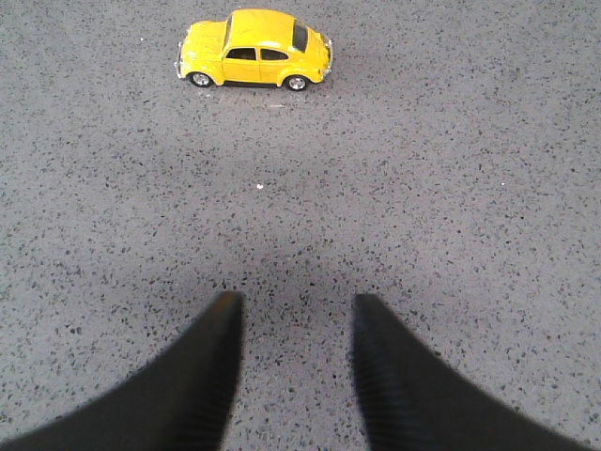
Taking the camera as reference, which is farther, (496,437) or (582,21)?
(582,21)

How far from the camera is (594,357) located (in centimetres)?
24.8

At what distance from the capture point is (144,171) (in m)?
0.31

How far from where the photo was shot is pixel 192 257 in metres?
0.28

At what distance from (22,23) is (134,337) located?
0.914 feet

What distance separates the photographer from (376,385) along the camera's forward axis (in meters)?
0.07

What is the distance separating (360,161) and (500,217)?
0.09m

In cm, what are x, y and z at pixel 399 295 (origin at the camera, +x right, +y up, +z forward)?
(5.8, -4.6, 26.5)

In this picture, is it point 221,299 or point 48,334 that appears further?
point 48,334

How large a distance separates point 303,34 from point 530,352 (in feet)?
0.79

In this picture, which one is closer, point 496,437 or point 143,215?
point 496,437

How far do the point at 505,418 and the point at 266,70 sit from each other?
0.29 m

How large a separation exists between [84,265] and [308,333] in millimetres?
226

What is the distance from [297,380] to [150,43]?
0.33 meters

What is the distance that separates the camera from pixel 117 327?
0.26m

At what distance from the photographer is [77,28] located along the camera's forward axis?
366mm

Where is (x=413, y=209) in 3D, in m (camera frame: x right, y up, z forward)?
(0.073, 0.003, 0.290)

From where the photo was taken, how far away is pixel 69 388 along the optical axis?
246 millimetres

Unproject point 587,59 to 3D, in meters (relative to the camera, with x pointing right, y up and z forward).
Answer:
(0.214, 0.114, 0.344)

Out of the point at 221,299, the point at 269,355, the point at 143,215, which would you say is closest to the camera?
the point at 269,355

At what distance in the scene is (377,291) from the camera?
0.27 metres

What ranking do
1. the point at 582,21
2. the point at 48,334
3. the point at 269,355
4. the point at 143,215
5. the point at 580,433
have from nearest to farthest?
1. the point at 269,355
2. the point at 580,433
3. the point at 48,334
4. the point at 143,215
5. the point at 582,21

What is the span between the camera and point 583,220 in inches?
11.21
